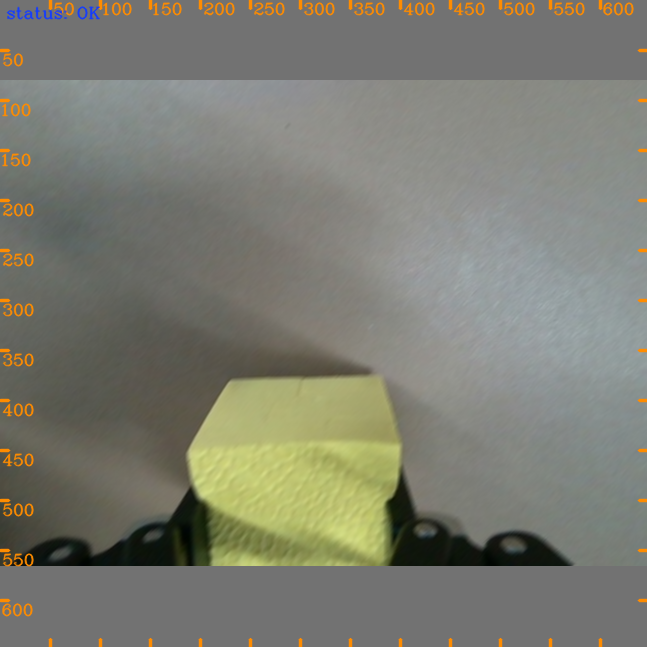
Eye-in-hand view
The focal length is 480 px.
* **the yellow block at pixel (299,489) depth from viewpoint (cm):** 12.7
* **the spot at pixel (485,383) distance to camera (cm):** 19.4
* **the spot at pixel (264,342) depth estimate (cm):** 19.4
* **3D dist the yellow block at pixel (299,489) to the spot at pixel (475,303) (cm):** 10.5
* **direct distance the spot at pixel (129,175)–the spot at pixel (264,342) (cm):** 8.4
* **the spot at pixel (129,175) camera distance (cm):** 18.6
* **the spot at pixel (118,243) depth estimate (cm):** 19.0
